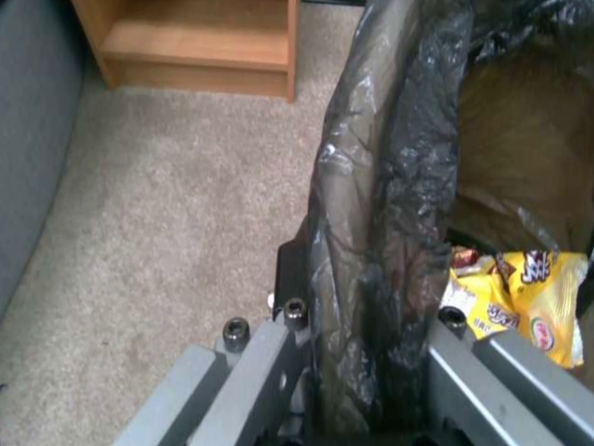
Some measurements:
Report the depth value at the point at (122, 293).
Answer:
Around 49.1 cm
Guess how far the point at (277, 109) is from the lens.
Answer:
Around 68.7 cm
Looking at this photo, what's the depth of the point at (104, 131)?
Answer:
Around 63.8 cm
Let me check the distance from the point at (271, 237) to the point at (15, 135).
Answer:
Around 42.2 cm
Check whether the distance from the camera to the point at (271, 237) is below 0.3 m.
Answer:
No
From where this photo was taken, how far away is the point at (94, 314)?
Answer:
Around 47.5 cm
